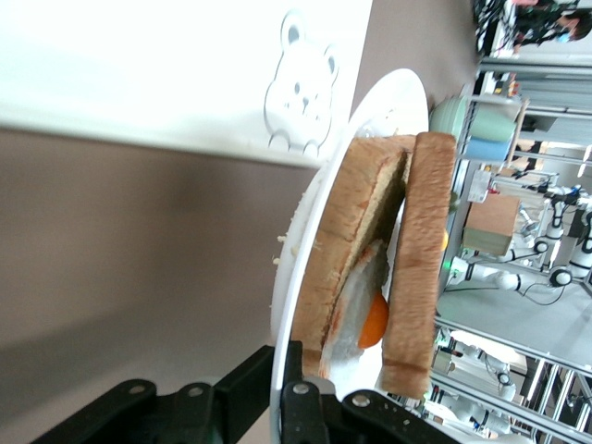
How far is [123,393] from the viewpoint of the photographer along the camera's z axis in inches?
4.20

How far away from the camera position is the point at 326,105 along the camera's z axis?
1.100ft

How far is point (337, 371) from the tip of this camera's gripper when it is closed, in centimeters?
3.3

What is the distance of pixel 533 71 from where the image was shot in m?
1.221

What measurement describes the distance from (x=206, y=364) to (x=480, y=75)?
1.470 m

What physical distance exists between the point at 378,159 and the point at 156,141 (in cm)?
11.3

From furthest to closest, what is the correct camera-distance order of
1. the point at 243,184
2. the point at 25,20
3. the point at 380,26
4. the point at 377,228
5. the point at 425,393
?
the point at 380,26, the point at 243,184, the point at 377,228, the point at 425,393, the point at 25,20

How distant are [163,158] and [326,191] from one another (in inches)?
3.99

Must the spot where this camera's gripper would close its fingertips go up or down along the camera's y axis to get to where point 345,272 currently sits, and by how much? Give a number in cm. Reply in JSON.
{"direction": "up", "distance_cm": 4.1}

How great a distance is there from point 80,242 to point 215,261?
0.315 ft

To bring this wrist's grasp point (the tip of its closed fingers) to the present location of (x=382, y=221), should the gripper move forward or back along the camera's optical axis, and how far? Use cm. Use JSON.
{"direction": "forward", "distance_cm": 2.1}

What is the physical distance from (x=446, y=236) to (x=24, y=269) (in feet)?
0.614

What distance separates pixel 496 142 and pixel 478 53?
350 mm

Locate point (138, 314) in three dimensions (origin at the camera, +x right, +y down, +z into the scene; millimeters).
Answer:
(-90, 50, 201)

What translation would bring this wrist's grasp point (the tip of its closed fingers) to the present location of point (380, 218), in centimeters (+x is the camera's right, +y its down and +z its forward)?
(5.2, -6.6, 1.9)

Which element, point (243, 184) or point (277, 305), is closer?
point (277, 305)

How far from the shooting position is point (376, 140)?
0.180 meters

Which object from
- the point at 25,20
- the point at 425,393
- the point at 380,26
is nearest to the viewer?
the point at 25,20

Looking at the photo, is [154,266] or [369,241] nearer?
[369,241]

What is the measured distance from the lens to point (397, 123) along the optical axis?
0.211 m

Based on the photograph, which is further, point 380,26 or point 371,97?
point 380,26

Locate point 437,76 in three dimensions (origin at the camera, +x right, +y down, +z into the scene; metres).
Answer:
(0.279, -0.302, 0.718)

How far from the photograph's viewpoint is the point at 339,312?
0.163 metres

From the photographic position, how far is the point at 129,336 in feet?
0.650

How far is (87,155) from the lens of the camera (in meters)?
0.156

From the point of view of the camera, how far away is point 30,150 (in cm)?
13.8

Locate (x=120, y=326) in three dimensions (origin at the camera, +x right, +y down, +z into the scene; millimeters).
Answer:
(-96, 55, 193)
